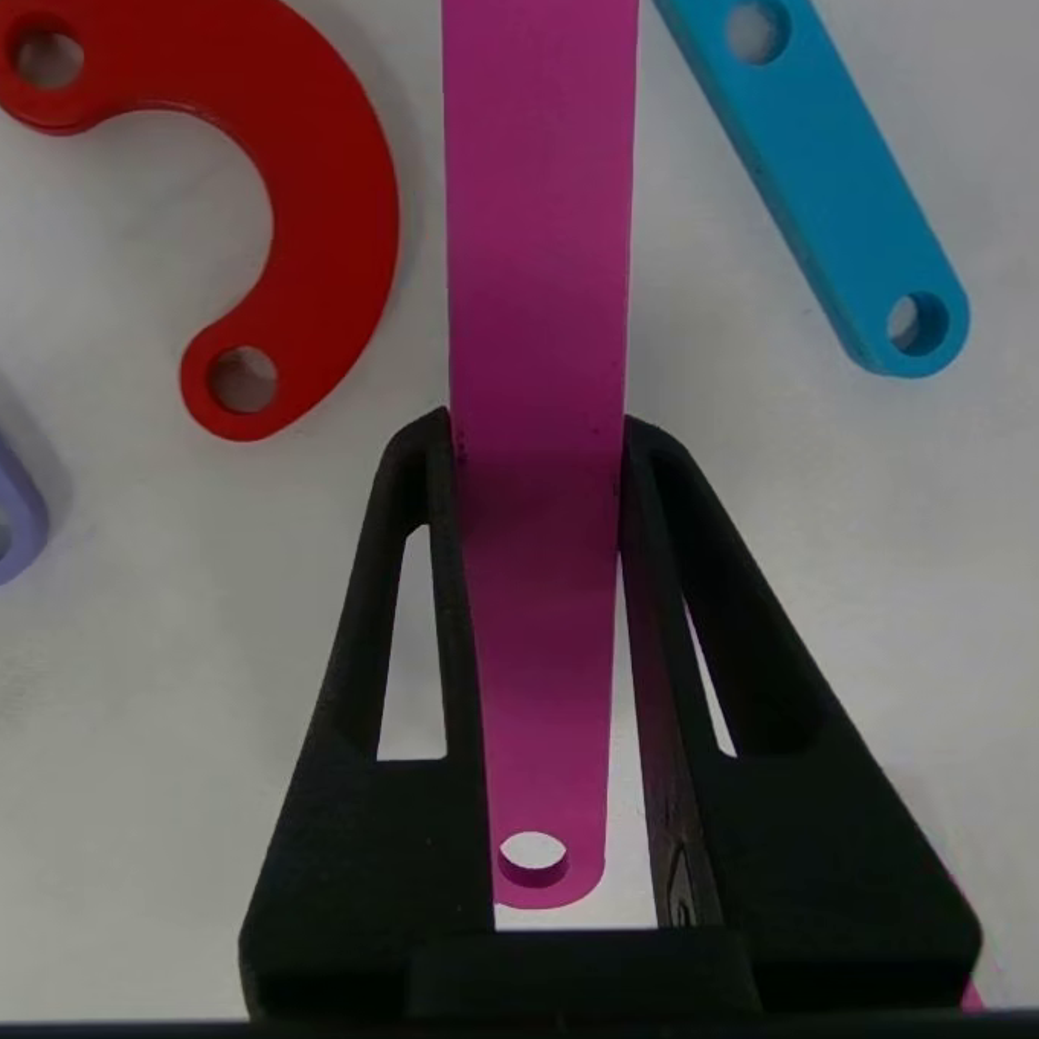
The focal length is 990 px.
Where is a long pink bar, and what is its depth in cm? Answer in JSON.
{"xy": [539, 40], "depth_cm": 10.2}
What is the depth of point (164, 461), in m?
0.149
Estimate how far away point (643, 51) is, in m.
0.148
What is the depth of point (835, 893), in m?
0.068
